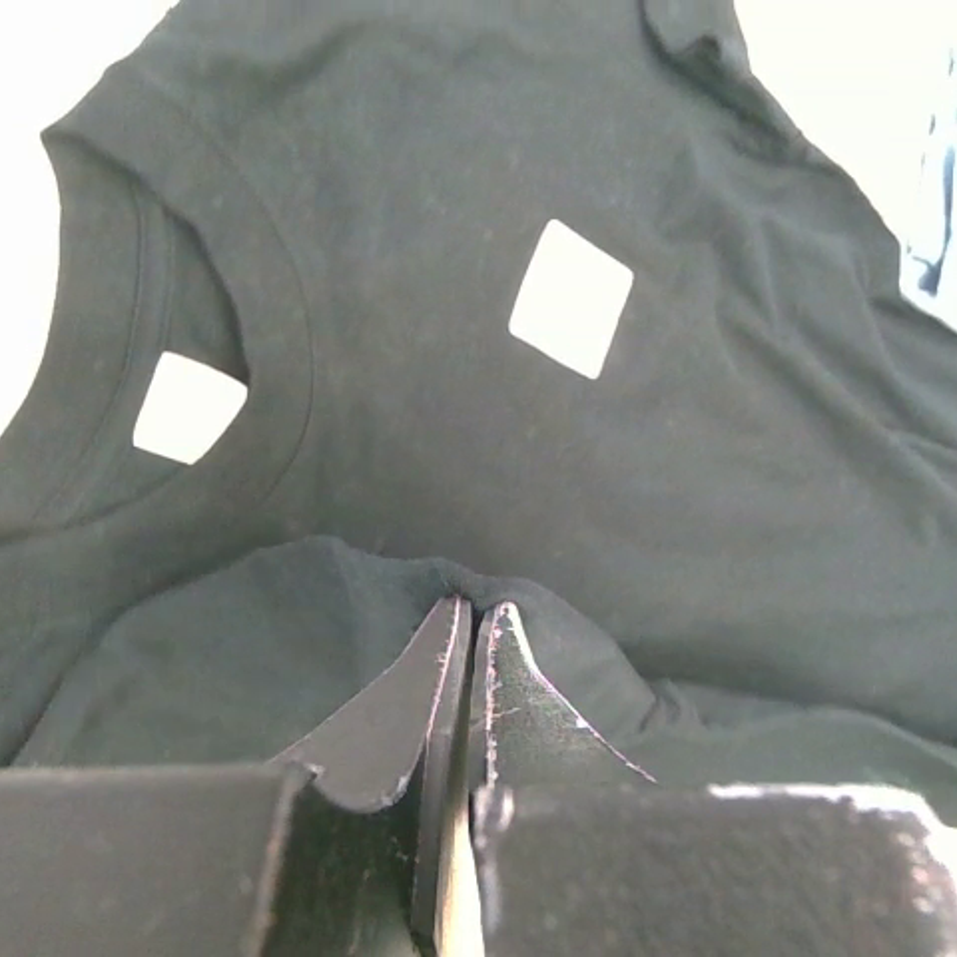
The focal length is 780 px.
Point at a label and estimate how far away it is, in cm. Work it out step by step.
Pixel: (575, 288)
Endpoints: (548, 356), (595, 246)
Span in pixels = √((595 - 548)² + (356 - 246)²) = 120 px
True span ≈ 5.3 cm
Distance from the camera = focal length · true span / span in pixels = 780 · 5.3 / 120 = 34.5 cm
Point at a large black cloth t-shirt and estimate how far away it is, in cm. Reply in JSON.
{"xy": [778, 529], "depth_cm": 42.2}
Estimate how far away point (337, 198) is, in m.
0.278
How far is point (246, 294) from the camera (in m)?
0.266
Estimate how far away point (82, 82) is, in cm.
23.4
